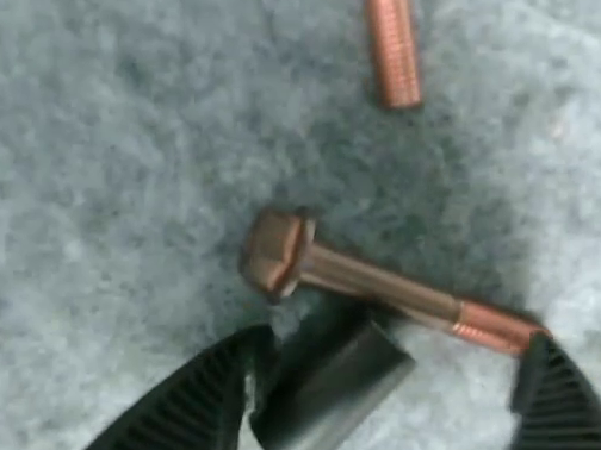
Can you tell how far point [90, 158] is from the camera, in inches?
4.6
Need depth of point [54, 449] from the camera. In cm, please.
12.8
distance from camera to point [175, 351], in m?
0.127
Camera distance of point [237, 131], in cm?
11.9
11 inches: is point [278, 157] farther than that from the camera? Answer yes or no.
no
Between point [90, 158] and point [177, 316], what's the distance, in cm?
4.0
